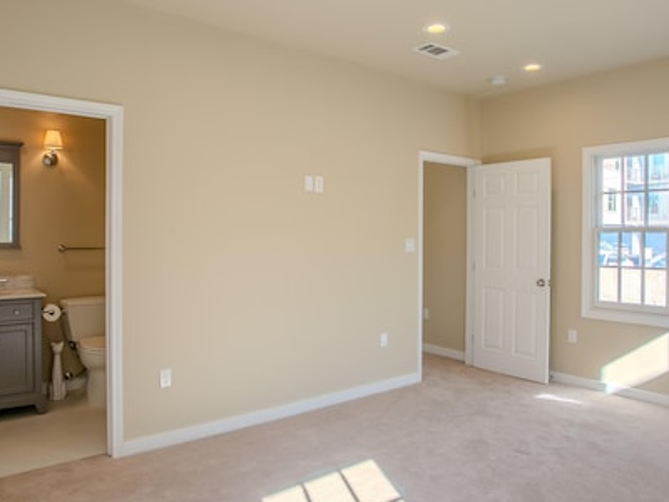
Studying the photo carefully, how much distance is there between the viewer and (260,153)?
3.85 metres

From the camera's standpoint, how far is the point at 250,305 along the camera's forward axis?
383cm

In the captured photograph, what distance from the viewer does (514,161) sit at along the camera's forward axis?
17.3ft

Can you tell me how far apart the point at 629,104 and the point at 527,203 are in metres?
1.18

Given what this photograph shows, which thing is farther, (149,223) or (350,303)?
(350,303)

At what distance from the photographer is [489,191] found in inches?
213

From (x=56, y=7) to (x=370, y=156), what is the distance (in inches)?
101

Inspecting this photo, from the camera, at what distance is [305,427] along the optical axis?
3804 millimetres

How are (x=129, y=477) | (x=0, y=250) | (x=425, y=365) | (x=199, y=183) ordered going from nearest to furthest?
1. (x=129, y=477)
2. (x=199, y=183)
3. (x=0, y=250)
4. (x=425, y=365)

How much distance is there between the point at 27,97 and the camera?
290 cm

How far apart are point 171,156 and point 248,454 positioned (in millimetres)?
1960

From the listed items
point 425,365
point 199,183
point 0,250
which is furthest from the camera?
point 425,365

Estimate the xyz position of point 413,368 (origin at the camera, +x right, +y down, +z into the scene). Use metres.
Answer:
(0.74, 1.09, 4.98)

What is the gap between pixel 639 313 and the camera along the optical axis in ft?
14.9

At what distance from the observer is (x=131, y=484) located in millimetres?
2906

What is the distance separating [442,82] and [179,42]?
2554 mm

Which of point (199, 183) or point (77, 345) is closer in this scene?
point (199, 183)

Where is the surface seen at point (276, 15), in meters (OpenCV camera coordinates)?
(-0.38, -1.54, 3.42)

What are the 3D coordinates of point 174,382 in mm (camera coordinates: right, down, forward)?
(-1053, 860, 3479)

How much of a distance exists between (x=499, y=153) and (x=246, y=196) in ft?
9.55

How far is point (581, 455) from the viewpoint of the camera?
11.0ft

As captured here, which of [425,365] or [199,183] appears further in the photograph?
[425,365]

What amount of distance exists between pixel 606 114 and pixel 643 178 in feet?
2.08
